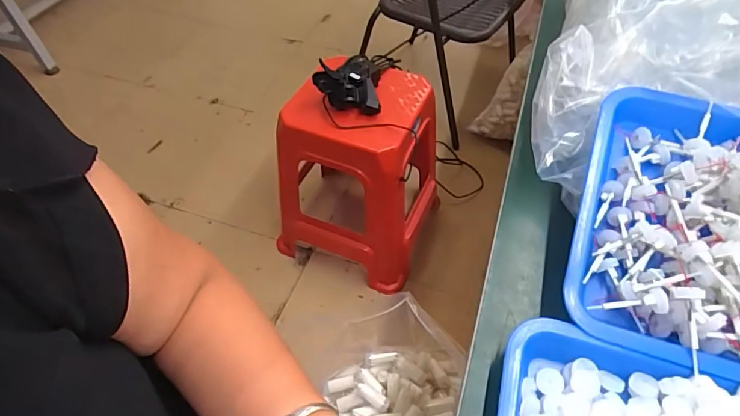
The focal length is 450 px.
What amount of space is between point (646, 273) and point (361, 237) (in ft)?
2.622

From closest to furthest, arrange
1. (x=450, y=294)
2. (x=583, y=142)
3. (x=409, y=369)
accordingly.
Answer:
(x=583, y=142), (x=409, y=369), (x=450, y=294)

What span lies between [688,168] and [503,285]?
0.196 metres

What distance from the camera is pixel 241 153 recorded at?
1878 mm

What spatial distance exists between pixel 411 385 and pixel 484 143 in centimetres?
115.1

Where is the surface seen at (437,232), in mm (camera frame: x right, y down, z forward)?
(210, 76, 1402)

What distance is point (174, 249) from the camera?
333 mm

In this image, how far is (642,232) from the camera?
1.295 ft

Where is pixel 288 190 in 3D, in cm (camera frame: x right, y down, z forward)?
(-20.6, -4.5, 114.2)

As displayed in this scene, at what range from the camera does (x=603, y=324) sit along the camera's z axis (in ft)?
1.237

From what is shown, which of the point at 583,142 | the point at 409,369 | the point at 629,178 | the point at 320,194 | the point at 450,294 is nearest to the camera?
the point at 629,178

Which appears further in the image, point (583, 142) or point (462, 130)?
point (462, 130)

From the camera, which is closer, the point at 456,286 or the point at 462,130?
the point at 456,286

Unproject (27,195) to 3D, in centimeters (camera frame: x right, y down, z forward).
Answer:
(-15.2, -0.5, 20.1)

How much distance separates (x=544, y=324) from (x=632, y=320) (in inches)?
3.26

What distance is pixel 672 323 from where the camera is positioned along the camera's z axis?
1.207 ft

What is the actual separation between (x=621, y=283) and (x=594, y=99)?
197mm

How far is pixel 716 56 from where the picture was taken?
0.453 metres

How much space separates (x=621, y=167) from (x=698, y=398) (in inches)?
8.35

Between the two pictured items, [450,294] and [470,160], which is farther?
[470,160]

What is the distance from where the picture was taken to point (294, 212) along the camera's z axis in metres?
1.175

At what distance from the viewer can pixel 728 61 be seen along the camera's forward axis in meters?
0.460

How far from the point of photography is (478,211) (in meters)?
1.436
